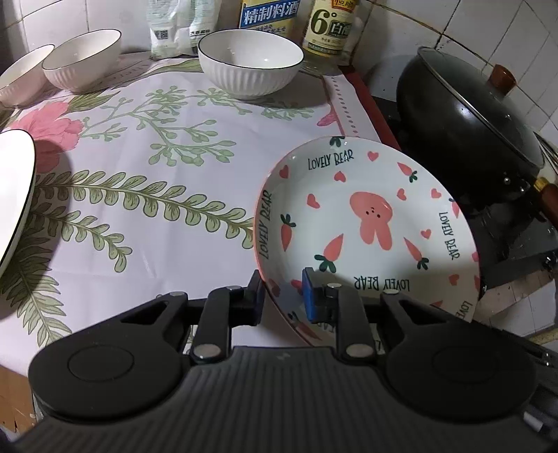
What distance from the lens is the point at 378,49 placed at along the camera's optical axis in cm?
36.1

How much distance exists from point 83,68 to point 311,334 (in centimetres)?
35.0

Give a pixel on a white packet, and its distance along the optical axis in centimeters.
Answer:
(174,27), 25.8 centimeters

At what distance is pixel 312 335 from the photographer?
0.14 metres

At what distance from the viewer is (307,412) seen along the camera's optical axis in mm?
41

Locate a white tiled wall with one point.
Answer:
[495,31]

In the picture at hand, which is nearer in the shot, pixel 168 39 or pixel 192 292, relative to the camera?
pixel 192 292

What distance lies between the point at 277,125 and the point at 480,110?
0.738 ft

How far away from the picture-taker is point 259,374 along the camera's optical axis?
0.05 metres

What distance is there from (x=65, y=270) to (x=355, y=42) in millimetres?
485

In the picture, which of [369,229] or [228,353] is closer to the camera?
[228,353]

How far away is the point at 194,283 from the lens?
0.549ft

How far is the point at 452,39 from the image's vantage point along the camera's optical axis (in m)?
0.32

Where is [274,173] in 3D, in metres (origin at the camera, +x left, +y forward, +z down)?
(0.005, 0.186, -0.031)

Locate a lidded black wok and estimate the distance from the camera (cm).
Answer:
(467, 139), 21.8 cm

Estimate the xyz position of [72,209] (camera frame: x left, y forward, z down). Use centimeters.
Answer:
(17.7, 16.9, -0.6)

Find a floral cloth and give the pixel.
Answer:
(146,194)

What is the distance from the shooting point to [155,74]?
0.900ft

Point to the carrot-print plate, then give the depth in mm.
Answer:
(366,223), 212 mm

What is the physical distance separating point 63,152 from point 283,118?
9.64 inches

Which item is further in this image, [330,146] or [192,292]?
[330,146]

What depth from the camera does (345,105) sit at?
1.027 feet

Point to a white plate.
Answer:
(15,194)
